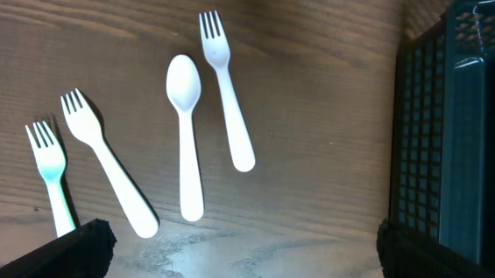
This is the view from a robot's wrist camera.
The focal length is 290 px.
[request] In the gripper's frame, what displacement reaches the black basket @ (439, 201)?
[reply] right 14.9 cm, then down 6.6 cm, then forward 9.9 cm
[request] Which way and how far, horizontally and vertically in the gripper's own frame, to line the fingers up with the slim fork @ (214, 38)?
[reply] left 2.8 cm, then up 3.5 cm
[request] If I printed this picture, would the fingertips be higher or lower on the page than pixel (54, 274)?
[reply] higher
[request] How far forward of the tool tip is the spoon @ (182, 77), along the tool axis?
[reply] approx. 20.2 cm
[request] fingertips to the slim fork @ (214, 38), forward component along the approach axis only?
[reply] approx. 22.7 cm
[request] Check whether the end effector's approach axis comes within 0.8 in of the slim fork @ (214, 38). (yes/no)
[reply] no
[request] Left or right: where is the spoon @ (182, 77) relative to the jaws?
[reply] left
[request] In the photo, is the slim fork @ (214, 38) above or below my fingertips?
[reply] above
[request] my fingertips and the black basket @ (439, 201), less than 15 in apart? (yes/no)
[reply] yes
